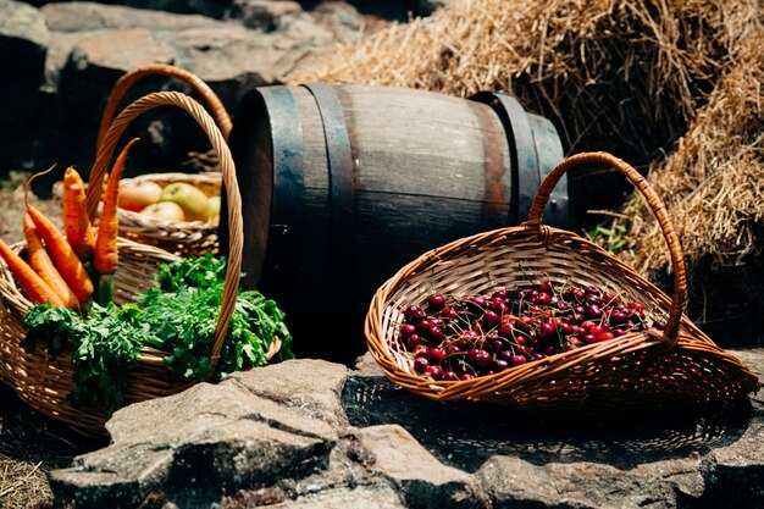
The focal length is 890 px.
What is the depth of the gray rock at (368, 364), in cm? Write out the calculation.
Edges: (353, 372), (384, 372)
Real span ≈ 10.7 cm
Apparent span = 384 - 353 = 31 px
Distance = focal length × real span / apparent span = 890 × 10.7 / 31 = 307.2 cm
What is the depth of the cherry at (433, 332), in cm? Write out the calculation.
Edges: (420, 323), (443, 339)
Real span ≈ 9.2 cm
Apparent span = √((443 - 420)² + (339 - 323)²) = 28 px
Distance = focal length × real span / apparent span = 890 × 9.2 / 28 = 292.4 cm
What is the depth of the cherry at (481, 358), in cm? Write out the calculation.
Edges: (467, 359), (492, 359)
Real span ≈ 7.5 cm
Apparent span = 492 - 467 = 25 px
Distance = focal length × real span / apparent span = 890 × 7.5 / 25 = 267.0 cm
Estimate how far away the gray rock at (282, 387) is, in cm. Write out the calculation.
Edges: (229, 376), (348, 425)
Real span ≈ 39.4 cm
Apparent span = √((348 - 229)² + (425 - 376)²) = 129 px
Distance = focal length × real span / apparent span = 890 × 39.4 / 129 = 271.8 cm
